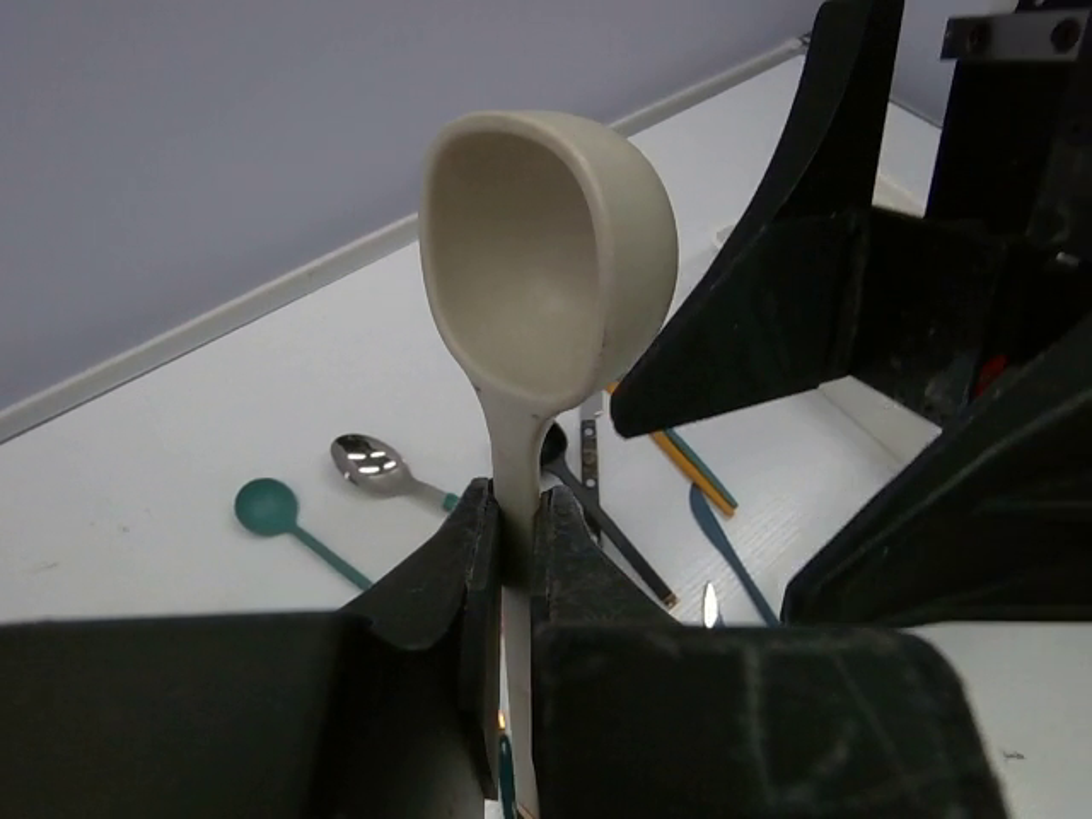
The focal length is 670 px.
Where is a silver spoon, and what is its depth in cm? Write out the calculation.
Position in the image: (369, 461)
Edges: (382, 497), (402, 457)
Size in pixels = sqrt((402 - 382)^2 + (497 - 457)^2) = 45 px
Actual size: about 3.3 cm
Distance from the camera = focal length * actual size / size in pixels = 670 * 3.3 / 45 = 49.1 cm
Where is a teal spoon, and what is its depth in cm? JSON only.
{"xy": [267, 507], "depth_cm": 48.7}
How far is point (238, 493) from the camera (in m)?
0.487
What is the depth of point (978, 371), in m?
0.161
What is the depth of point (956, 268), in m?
0.160
